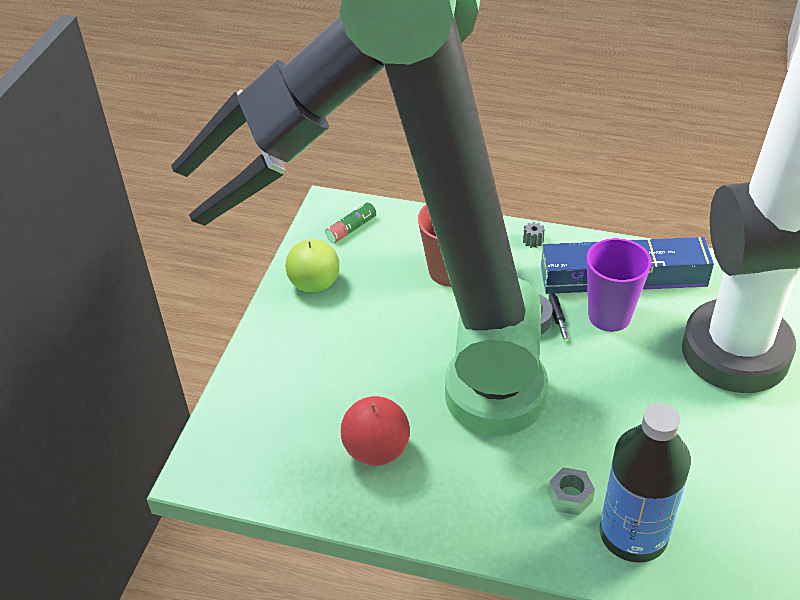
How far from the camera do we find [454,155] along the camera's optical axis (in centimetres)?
84.4

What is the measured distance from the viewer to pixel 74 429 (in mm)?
1465

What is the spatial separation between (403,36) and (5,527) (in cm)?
91.7

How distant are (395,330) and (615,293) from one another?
251 millimetres

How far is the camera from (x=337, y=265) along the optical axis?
120.6cm

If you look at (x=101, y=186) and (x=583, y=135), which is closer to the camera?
(x=101, y=186)

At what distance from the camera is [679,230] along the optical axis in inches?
90.66

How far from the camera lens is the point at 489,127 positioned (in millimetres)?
2593

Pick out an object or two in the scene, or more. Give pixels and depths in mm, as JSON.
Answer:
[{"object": "battery", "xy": [350, 222], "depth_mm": 1284}, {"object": "box", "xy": [665, 272], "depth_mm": 1193}]

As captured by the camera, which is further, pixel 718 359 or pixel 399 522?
pixel 718 359

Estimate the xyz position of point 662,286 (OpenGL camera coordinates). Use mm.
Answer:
(308, 16, -1209)

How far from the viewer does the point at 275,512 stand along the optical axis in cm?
101.4

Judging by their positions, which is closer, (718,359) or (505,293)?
(505,293)

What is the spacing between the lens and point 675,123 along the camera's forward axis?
2.58m

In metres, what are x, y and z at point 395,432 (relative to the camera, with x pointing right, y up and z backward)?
(-0.004, -0.130, -1.011)

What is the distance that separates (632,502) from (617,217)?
1.51 metres

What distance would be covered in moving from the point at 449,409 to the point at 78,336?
1.998ft

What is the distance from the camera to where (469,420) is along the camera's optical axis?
106.3 cm
